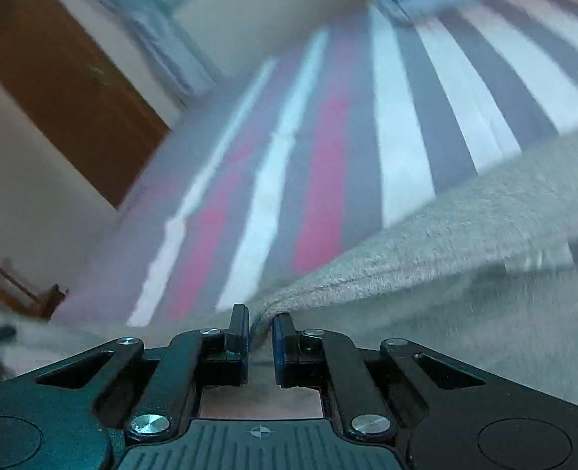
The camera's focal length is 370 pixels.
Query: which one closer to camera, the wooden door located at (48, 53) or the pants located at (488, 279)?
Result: The nearer one is the pants.
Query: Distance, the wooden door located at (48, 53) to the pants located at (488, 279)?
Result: Just about 237.2 cm.
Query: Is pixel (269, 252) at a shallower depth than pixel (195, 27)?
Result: Yes
